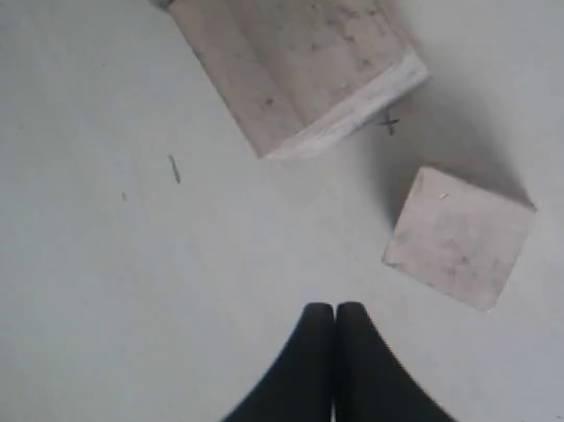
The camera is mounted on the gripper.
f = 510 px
The estimated depth of the smallest cube from the camera is 16.8 cm.
To fit around the smallest cube, the fingers should spread 3.9 cm.
